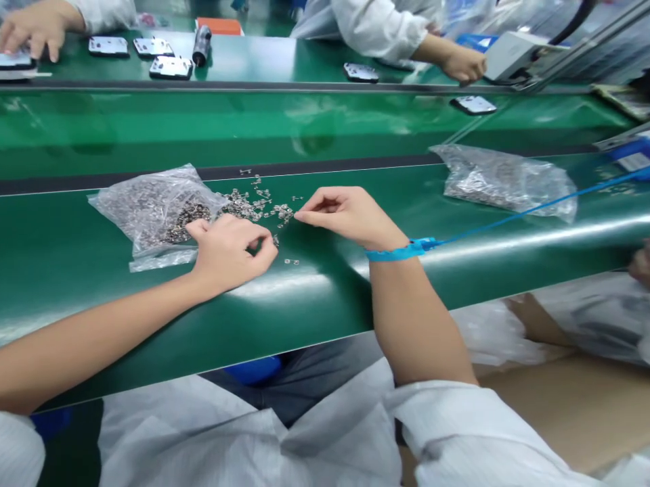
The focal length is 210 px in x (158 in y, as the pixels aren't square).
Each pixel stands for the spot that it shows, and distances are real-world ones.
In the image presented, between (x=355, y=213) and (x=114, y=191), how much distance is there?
0.313m

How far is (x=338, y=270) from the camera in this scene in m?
0.382

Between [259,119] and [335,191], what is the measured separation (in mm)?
900

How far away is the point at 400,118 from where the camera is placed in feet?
4.401

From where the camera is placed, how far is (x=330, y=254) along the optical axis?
38.8 centimetres

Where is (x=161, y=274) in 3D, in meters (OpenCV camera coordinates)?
(-0.214, 0.056, 0.234)

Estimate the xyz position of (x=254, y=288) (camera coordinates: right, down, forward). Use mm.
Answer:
(-92, 79, 271)

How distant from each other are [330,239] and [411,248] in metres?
0.154

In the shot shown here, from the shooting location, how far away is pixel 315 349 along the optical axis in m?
0.460

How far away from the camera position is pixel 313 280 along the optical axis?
33.3 centimetres

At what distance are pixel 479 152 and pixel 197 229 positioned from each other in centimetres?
66.4

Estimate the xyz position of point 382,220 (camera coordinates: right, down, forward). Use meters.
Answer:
(0.061, -0.035, 0.282)

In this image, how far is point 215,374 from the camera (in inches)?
13.89

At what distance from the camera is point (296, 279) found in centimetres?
31.6

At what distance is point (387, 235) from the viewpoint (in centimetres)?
27.9

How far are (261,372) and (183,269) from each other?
37.7cm

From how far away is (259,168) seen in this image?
69.5 centimetres

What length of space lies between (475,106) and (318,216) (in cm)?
78.3
